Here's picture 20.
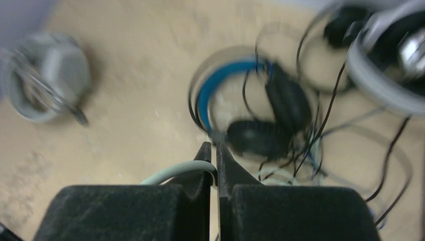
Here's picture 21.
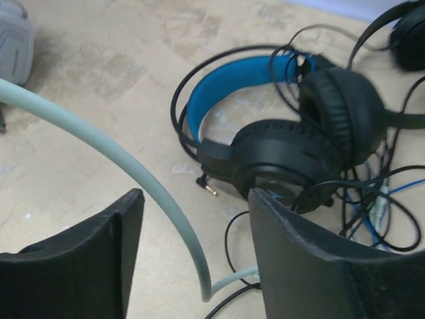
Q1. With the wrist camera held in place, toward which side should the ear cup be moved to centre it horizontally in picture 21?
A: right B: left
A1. B

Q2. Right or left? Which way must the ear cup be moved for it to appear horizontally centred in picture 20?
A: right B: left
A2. B

